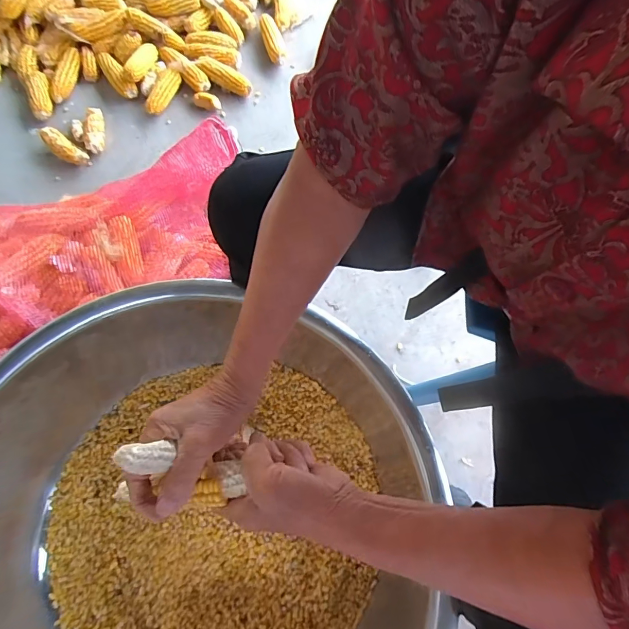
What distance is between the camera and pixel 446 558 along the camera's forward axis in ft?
0.91

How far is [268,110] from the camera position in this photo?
1026 mm

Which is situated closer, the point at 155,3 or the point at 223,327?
the point at 223,327

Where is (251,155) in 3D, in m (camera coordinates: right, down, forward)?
(-0.061, -0.153, 0.390)

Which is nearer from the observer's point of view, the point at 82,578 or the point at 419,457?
the point at 419,457

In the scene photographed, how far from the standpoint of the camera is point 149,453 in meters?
0.31

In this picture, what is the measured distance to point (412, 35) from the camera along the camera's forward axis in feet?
0.69

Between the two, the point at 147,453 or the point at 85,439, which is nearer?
the point at 147,453

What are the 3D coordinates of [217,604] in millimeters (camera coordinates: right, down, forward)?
(-156, 465, 650)

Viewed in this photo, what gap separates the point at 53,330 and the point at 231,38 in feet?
2.96

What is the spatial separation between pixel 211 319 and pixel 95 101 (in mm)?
694

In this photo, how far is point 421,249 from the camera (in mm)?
441

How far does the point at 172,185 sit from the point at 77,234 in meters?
0.21

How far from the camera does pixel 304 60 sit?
1098 millimetres

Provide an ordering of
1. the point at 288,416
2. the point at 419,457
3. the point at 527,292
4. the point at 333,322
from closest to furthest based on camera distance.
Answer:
the point at 527,292
the point at 419,457
the point at 333,322
the point at 288,416

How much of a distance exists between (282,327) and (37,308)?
553mm

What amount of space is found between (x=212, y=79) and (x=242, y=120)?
0.449ft

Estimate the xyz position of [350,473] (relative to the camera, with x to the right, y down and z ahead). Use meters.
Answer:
(0.061, 0.271, 0.691)

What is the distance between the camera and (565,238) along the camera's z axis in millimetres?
226

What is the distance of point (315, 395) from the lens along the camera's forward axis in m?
0.73

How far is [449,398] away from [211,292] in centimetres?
39.0

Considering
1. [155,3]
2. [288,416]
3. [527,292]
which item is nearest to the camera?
[527,292]

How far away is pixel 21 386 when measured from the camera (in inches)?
24.37
